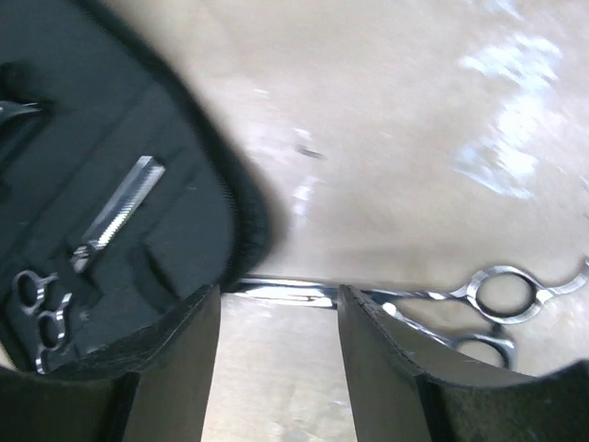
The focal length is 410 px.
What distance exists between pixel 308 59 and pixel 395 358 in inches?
5.58

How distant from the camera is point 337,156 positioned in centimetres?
18.4

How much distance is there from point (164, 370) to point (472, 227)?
138mm

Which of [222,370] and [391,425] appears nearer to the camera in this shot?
[391,425]

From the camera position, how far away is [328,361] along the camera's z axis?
0.20 m

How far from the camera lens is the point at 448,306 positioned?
0.587 ft

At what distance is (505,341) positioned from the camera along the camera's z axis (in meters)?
0.17

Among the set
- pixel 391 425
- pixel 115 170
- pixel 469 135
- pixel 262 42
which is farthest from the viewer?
pixel 115 170

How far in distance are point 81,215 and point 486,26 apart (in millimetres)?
220

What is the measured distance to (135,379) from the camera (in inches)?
2.50

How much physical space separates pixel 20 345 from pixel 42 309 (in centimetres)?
3.7

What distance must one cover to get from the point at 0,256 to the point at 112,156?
0.11 meters

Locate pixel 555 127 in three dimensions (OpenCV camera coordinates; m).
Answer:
(0.098, -0.035, 0.156)

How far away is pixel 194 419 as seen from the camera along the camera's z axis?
10.6cm

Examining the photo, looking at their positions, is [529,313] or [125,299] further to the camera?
[125,299]

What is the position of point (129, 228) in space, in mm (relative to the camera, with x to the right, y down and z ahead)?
(-90, 4, 220)

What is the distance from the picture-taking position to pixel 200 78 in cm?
20.0

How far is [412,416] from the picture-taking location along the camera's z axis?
0.07m

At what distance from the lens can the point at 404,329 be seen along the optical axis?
10.0 centimetres

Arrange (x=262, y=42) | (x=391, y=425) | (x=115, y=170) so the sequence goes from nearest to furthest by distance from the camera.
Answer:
(x=391, y=425) → (x=262, y=42) → (x=115, y=170)

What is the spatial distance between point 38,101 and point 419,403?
0.23m

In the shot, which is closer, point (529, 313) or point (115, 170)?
point (529, 313)

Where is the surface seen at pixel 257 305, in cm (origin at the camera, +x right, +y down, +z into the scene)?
(-1.9, 4.4, 21.1)
